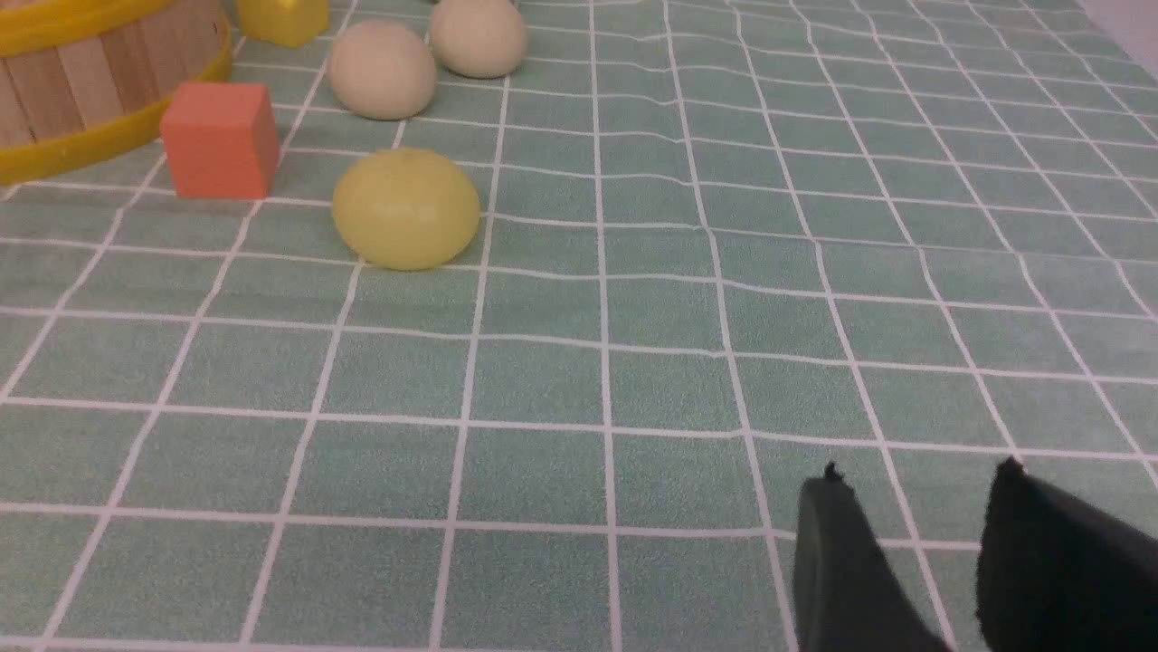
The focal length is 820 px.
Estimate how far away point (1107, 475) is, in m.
0.277
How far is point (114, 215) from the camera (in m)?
0.334
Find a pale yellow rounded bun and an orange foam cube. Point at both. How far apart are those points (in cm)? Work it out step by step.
Pale yellow rounded bun: pixel (406, 210), depth ≈ 30.5 cm
Orange foam cube: pixel (219, 139), depth ≈ 32.9 cm
Difference across the image ≈ 8.6 cm
Depth difference = 32.9 - 30.5 = 2.4 cm
Distance = √(difference across the image² + depth difference²) = √(8.6² + 2.4²) = 8.9 cm
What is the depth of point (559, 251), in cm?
34.3
